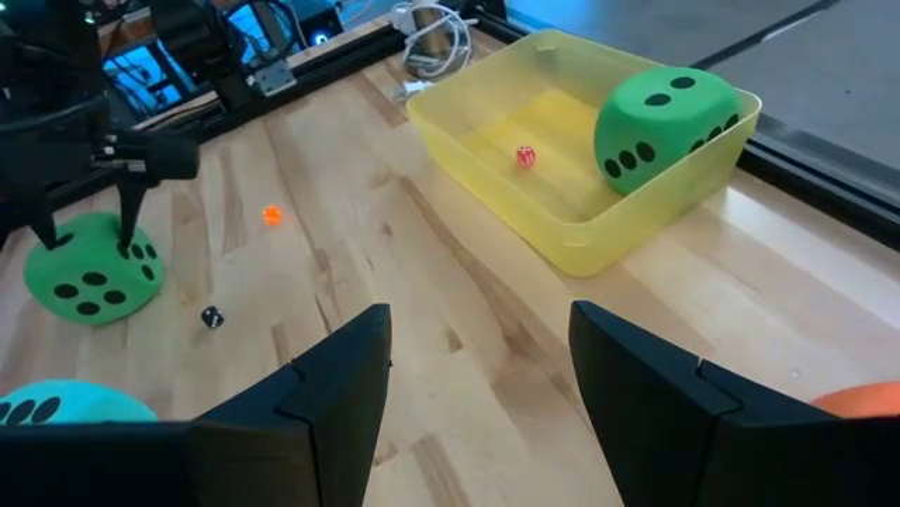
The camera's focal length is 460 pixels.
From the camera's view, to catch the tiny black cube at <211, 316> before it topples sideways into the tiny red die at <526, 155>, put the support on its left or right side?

Right.

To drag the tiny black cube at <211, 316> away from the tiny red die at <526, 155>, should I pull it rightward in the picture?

No.

